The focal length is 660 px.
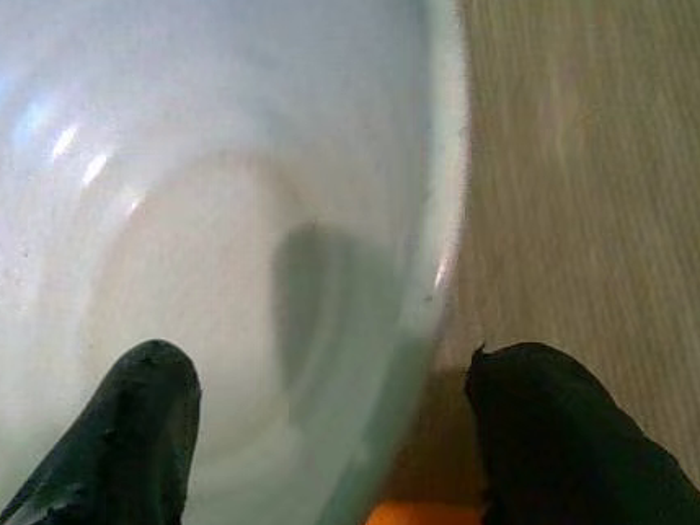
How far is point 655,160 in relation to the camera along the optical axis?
4.71 inches

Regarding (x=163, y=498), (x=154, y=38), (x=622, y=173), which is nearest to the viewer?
(x=163, y=498)

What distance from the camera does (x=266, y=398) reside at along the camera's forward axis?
0.128m

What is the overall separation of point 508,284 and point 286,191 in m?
0.048

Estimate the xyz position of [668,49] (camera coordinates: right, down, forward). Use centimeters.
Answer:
(5.6, -3.8, 12.5)

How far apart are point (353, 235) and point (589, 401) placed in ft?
0.192

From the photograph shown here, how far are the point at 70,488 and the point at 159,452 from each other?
0.042ft

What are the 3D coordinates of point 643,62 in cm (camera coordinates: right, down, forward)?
(5.2, -3.6, 12.6)

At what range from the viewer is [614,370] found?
11.0 centimetres

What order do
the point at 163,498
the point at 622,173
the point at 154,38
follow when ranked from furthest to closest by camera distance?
the point at 154,38
the point at 622,173
the point at 163,498

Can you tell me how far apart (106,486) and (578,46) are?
4.56 inches

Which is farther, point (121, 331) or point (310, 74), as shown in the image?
point (121, 331)

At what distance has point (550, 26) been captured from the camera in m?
0.137

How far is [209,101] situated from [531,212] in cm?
7.3

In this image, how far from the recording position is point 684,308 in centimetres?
10.9

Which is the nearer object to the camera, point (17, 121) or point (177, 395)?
point (177, 395)

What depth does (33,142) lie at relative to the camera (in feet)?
0.510

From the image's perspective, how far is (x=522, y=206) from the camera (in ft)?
0.414

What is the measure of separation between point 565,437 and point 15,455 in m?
0.133

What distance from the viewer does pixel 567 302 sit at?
0.117 m

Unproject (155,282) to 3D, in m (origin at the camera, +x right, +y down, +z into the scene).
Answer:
(-0.046, 0.005, 0.153)

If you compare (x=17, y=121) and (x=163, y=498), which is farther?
(x=17, y=121)

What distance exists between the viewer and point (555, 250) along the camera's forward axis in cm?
12.1
